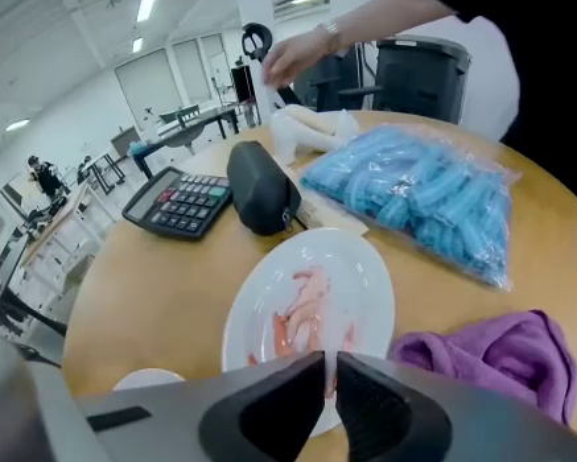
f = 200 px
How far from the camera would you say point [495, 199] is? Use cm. 15.3 centimeters
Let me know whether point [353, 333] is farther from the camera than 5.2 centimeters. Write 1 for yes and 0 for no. 1
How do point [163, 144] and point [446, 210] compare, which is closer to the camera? point [446, 210]
